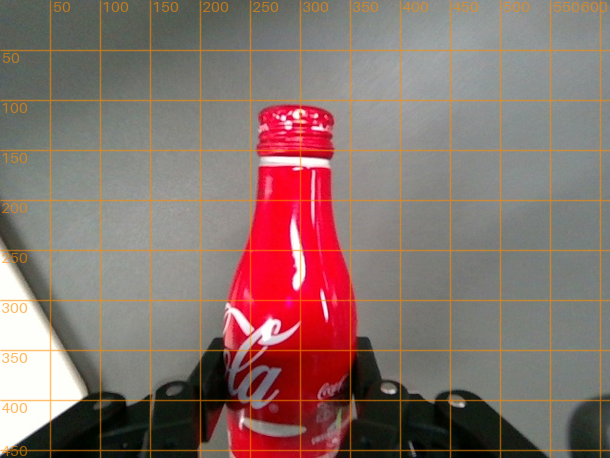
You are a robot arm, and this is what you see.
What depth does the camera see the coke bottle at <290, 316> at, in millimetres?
114 millimeters

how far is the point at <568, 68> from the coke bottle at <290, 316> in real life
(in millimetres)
302 millimeters

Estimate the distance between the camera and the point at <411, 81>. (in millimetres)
279 millimeters

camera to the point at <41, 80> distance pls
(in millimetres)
279 millimeters

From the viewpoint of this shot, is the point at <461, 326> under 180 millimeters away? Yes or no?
no

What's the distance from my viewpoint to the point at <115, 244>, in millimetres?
291 millimeters

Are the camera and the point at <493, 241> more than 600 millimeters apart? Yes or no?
no

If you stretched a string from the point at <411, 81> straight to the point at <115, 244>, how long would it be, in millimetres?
264 millimeters

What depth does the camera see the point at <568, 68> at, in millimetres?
278 millimeters

